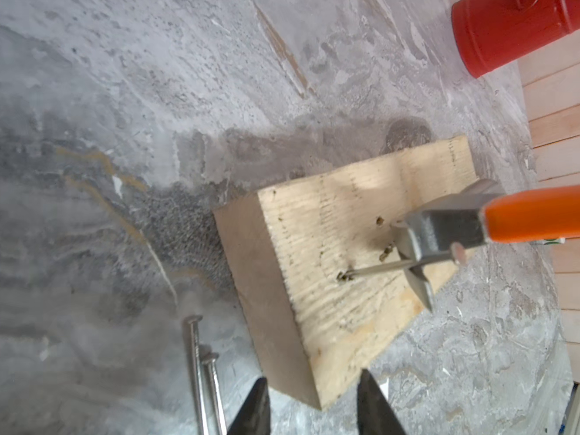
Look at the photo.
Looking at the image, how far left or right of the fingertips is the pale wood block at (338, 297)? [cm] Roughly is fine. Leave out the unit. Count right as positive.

1

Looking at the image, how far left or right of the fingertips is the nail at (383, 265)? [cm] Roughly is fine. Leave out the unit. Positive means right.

3

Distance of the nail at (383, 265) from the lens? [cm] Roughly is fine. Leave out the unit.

12

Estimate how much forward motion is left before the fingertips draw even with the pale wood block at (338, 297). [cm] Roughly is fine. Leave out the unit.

3

